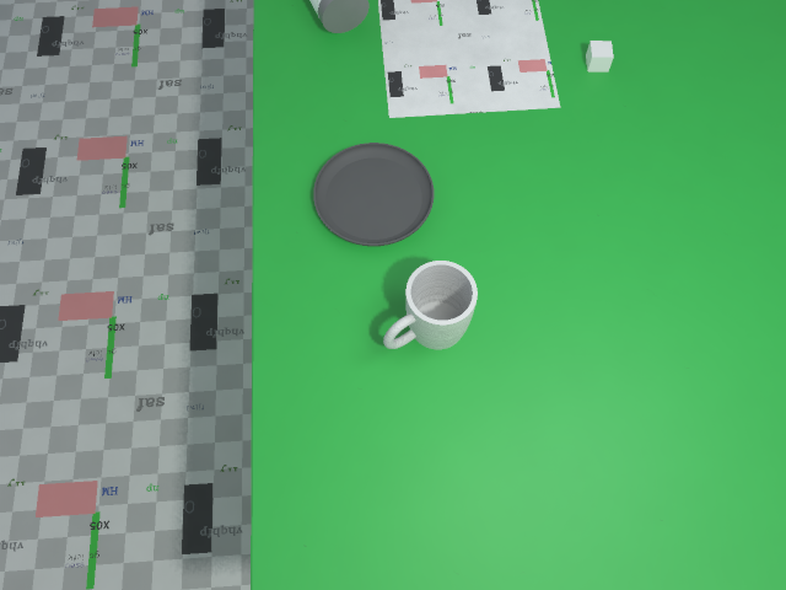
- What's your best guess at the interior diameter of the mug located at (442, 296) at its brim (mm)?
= 61
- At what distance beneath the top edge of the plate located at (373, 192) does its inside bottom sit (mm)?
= 11
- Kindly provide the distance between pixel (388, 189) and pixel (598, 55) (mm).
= 314
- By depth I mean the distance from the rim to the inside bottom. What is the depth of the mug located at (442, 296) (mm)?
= 76
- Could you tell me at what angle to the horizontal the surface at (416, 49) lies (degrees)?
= 0
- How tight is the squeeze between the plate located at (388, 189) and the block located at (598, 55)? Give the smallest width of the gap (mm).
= 257
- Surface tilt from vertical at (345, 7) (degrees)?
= 0
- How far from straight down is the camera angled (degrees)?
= 26
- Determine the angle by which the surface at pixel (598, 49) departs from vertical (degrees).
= 89
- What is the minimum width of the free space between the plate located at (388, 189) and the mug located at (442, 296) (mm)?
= 71
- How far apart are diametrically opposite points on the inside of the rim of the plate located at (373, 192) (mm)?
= 133
